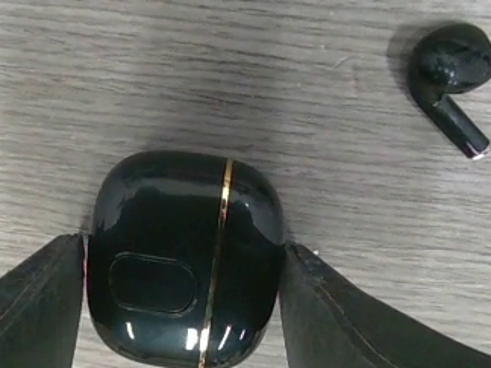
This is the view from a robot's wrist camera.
Does the glossy black charging case at x=185, y=235 fit in 2.2 cm of space side to side?
1. Yes
2. No
-> 2
What's the camera's distance to the black earbud at x=452, y=61?
1. 12.2 cm
2. 19.4 cm
3. 49.2 cm
4. 30.9 cm
-> 1
